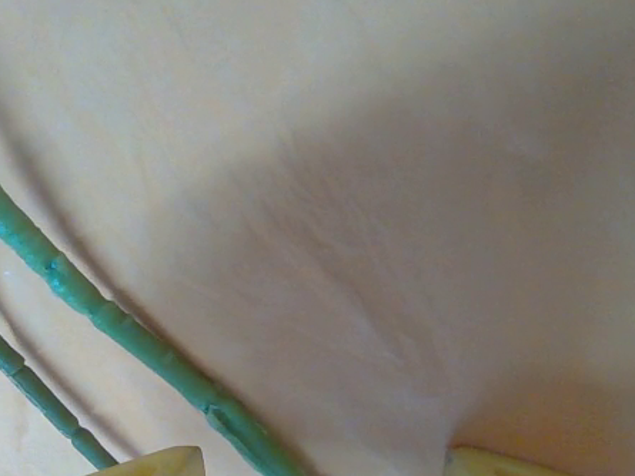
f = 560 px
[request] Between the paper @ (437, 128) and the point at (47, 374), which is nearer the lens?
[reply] Going with the paper @ (437, 128).
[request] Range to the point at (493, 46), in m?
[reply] Close to 0.062 m.
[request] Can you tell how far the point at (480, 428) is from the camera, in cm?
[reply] I'd estimate 8.9 cm.
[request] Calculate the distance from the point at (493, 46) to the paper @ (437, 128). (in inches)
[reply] Straight line: 0.4 in.
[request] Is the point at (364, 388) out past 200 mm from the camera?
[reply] no
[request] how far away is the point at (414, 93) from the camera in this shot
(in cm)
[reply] The depth is 6.7 cm.
